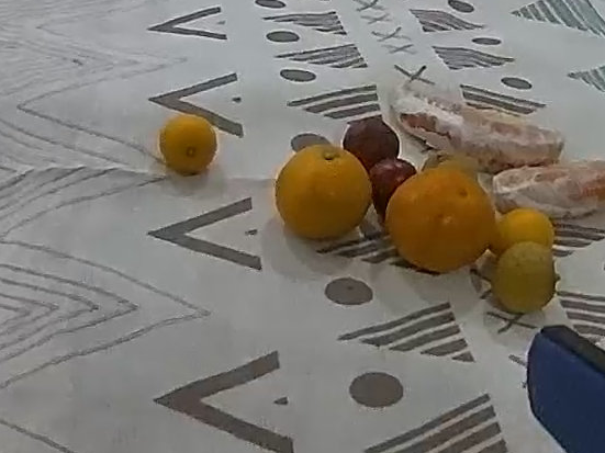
- Which side of the image centre has room free of the large orange @ (x=438, y=216), right or left?
- left
- Which horizontal direction in the image must a gripper holding the small orange @ (x=323, y=185) go to deliver it to the large orange @ (x=438, y=216), left or right?
- right
